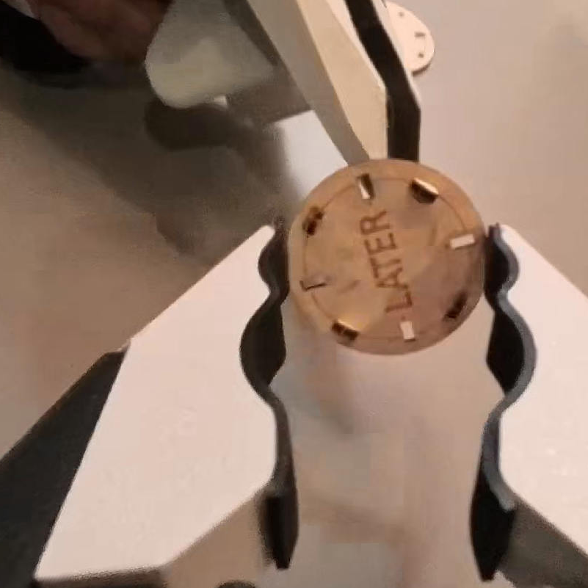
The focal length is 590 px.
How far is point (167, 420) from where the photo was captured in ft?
0.278

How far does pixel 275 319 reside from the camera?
106 mm

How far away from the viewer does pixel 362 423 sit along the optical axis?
191 mm

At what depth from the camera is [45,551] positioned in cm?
7.1

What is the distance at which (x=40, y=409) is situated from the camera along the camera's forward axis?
0.182m
